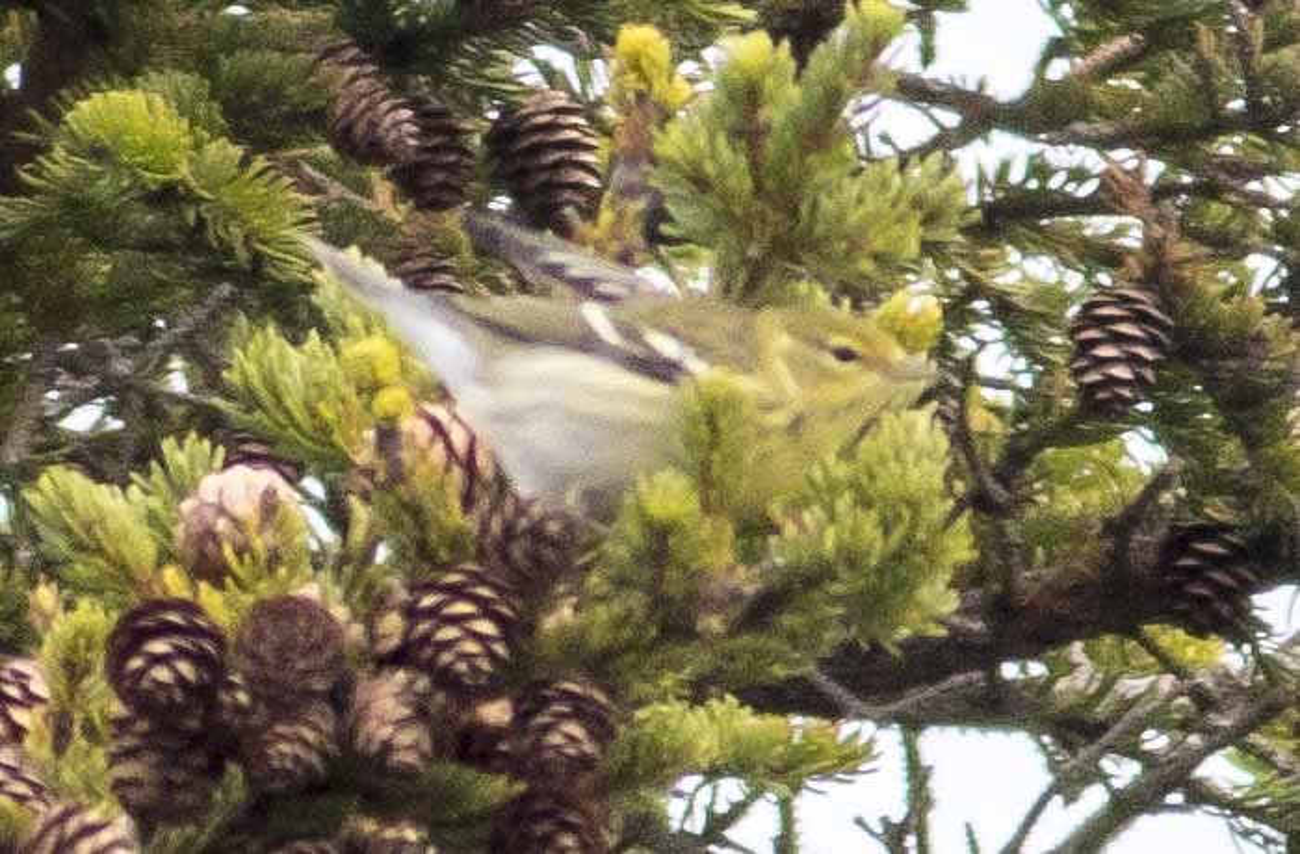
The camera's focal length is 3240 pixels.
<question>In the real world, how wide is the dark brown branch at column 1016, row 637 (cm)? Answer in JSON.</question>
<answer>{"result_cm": 1.6}</answer>
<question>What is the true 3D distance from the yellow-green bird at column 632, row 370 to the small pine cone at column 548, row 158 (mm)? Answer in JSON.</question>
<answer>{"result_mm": 108}</answer>
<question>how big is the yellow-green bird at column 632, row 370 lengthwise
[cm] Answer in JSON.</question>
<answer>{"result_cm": 11.7}</answer>
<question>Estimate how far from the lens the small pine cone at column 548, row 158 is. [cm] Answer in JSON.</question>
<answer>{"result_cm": 71.0}</answer>
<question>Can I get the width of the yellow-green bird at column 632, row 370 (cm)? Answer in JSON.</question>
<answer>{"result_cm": 4.3}</answer>
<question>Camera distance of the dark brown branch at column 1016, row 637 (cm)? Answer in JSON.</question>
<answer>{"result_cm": 75.7}</answer>
